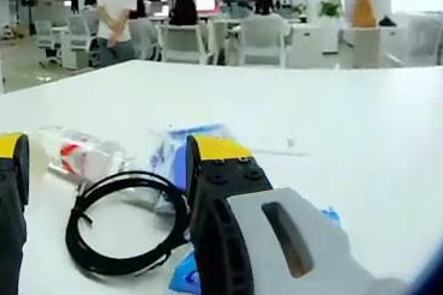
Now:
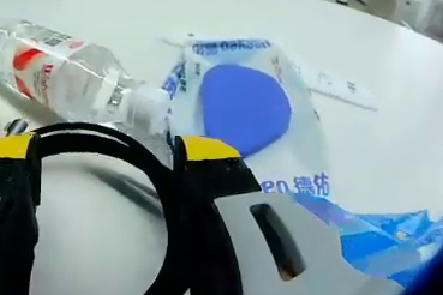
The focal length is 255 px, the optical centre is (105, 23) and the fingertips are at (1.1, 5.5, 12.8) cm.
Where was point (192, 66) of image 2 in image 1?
[168, 147]
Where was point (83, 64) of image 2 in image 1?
[103, 151]
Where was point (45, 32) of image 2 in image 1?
[76, 134]
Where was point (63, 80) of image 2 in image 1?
[92, 161]
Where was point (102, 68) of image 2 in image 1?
[114, 153]
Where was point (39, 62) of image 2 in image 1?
[77, 152]
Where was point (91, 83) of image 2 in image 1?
[108, 161]
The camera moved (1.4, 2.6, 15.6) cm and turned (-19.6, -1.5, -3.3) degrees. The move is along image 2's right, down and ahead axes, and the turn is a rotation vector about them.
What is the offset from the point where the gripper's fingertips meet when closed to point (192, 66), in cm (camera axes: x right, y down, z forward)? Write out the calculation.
In image 1: (168, 147)
Lens distortion: too large to triangulate
Estimated depth ≈ 24.2 cm
Right of the camera ≈ 8.7 cm
Down from the camera ≈ 4.3 cm
Offset = (right, down, depth) − fingertips = (8.7, 4.3, 24.2) − (1.1, 5.5, 12.8) = (7.6, -1.2, 11.4) cm
If I closed now, would that point be between the fingertips? no
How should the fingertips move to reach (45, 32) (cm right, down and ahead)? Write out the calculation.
In image 1: (76, 134)
Lens distortion: small
Corrected for the turn = (76, 134) rotated by (19.6, 1.5, 3.3) degrees = (81, 39)
Disparity in x = 81 − 45 = 36 px
Pixels from centre = 81 − 105 = -24 px
Depth = (focal length × move right − pixels from centre × move ahead) ÷ disparity = (255 × 1.4 − (-24) × 15.6) ÷ 36 = (357 − (-374.4)) ÷ 36 = 731.4 ÷ 36 = 20.3 cm
Right of the camera = (x − centre x) × depth ÷ focal length = (45 − 105) × 20.3 ÷ 255 = -4.8 cm
Down from the camera = (y − centre y) × depth ÷ focal length = (32 − 23) × 20.3 ÷ 255 = 0.7 cm
Offset = (right, down, depth) − fingertips = (-4.8, 0.7, 20.3) − (1.1, 5.5, 12.8) = (-5.9, -4.8, 7.5) cm
If I closed now, would that point be between the fingertips? no
